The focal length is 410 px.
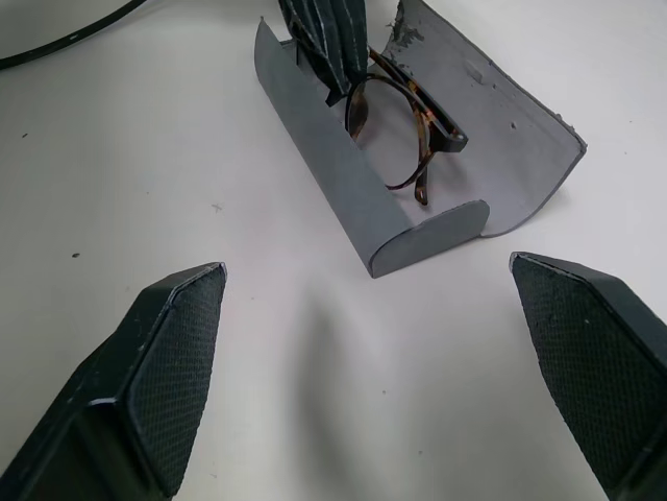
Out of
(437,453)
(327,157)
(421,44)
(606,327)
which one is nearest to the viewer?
(606,327)

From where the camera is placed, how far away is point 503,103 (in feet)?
0.63

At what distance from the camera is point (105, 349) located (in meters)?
0.06

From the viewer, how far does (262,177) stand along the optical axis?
0.667 feet

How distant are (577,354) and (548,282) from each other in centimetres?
1.6

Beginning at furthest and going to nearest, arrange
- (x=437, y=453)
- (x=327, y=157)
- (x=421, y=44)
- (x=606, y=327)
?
(x=421, y=44) > (x=327, y=157) > (x=437, y=453) > (x=606, y=327)

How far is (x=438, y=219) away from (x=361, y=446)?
8.6cm

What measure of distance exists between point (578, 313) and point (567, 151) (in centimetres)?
12.4

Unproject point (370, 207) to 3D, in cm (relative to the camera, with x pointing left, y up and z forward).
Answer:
(-1.7, 1.7, 16.4)

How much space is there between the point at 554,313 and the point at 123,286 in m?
0.15

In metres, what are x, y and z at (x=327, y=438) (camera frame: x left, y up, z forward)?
(0.000, -0.062, 0.135)

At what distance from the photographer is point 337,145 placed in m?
0.18

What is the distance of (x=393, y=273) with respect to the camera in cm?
17.6

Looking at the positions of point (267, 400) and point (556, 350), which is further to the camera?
point (267, 400)

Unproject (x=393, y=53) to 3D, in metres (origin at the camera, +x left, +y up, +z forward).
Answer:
(-0.039, 0.118, 0.248)

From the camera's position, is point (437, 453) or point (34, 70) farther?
point (34, 70)

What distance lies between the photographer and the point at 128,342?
0.206ft

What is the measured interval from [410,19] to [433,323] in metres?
0.17

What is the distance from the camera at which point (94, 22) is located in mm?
266

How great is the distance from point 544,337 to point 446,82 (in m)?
0.17

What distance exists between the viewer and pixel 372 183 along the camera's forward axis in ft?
0.54

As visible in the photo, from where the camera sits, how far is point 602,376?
0.07 m

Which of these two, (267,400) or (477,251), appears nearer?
(267,400)
